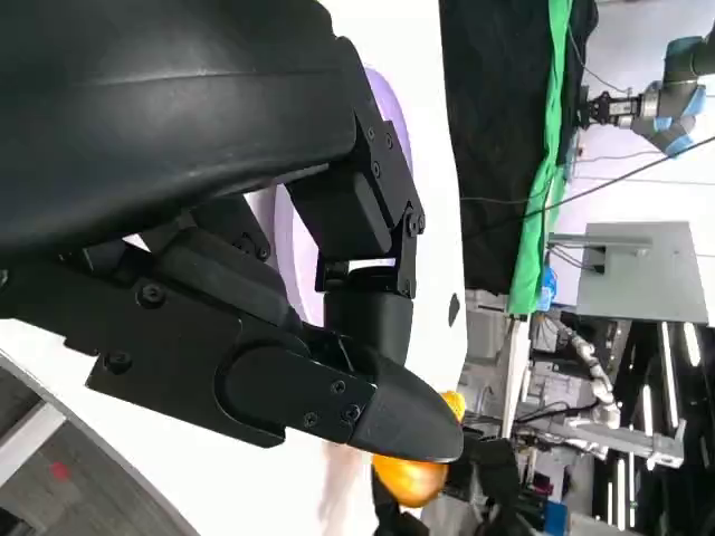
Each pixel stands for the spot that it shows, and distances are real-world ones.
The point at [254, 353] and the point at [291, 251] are 173 mm apart.
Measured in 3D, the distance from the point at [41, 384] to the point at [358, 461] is 328 mm.
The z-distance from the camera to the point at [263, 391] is 73 mm.
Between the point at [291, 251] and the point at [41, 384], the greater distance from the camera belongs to the point at [291, 251].
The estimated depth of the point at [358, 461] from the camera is 429 mm.
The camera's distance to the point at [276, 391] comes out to 74 mm.
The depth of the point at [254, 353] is 72 mm.
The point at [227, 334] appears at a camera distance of 70 mm.
